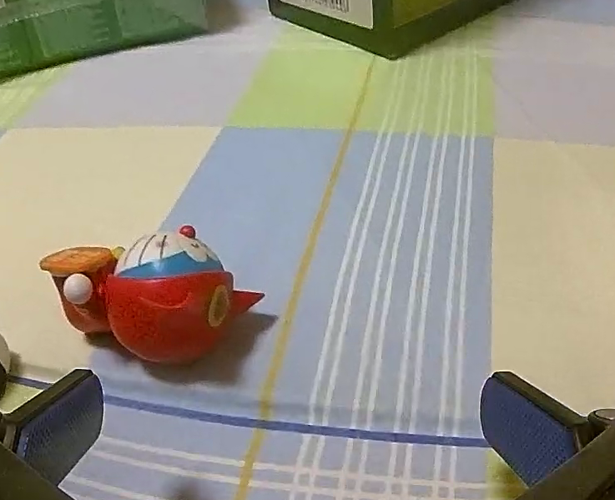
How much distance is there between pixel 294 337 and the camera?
0.227 m

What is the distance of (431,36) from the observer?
393 millimetres

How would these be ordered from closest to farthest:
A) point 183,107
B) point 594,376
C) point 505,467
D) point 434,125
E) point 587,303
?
1. point 505,467
2. point 594,376
3. point 587,303
4. point 434,125
5. point 183,107

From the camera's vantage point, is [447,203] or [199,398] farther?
[447,203]

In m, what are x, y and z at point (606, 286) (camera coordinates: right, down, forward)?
(0.120, 0.015, 0.230)

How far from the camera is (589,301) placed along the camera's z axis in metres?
0.226

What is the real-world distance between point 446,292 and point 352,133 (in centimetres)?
11.8

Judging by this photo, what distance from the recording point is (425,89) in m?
0.350

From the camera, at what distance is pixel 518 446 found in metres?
0.116

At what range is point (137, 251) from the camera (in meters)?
0.204

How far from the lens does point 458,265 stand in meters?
0.247

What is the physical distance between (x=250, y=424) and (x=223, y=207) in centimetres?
11.6

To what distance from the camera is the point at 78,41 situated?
1.328 ft

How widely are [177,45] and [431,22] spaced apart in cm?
17.8

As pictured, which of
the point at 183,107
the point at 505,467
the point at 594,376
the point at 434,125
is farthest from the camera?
the point at 183,107

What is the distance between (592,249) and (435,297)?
0.246 ft

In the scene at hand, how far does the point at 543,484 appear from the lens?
0.073m

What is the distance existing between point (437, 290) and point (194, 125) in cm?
17.4

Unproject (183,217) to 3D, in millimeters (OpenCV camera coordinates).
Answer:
(-57, -15, 283)

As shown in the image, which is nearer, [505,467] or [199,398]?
[505,467]

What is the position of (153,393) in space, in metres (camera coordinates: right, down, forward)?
(-0.054, 0.051, 0.213)

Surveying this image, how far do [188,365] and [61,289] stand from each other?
2.12 inches

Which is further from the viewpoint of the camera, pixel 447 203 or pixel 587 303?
pixel 447 203
